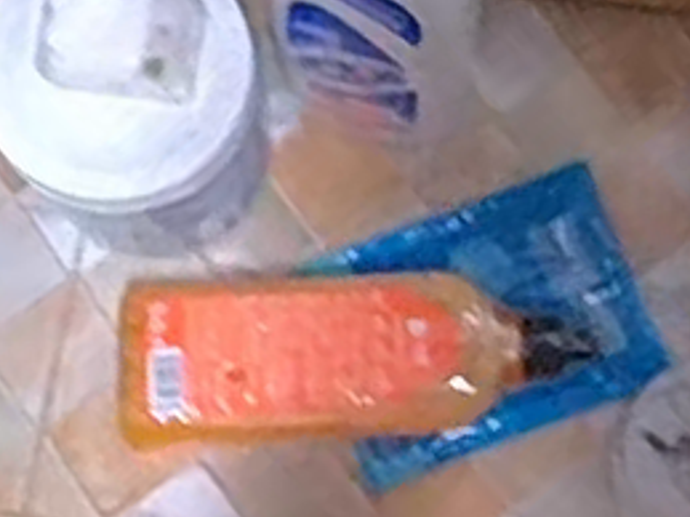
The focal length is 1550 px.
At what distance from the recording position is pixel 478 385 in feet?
2.23

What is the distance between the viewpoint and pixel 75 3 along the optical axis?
630 millimetres

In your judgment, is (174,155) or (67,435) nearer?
(174,155)

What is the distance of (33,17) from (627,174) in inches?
11.39

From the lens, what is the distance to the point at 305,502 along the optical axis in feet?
2.38

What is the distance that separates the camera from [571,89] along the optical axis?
0.76 meters

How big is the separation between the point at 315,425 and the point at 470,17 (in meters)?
0.22

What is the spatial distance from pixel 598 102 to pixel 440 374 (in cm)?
17.2

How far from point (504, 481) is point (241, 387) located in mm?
133

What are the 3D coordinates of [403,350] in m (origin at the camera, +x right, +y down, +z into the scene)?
(0.026, 0.040, 0.672)

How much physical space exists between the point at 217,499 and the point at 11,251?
0.15 meters

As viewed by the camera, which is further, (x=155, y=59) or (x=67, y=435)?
(x=67, y=435)

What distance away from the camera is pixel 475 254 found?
28.95 inches

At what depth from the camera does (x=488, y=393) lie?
0.68m

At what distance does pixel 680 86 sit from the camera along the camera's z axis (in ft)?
2.49

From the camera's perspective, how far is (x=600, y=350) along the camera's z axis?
72.0cm

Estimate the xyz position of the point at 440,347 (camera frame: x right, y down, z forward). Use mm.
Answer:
(42, 39, 675)

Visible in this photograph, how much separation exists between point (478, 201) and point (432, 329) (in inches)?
3.70

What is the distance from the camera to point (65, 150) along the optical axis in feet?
2.10

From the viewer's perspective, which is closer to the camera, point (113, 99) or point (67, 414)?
point (113, 99)

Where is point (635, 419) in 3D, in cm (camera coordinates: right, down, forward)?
(13.3, 7.4, 70.2)
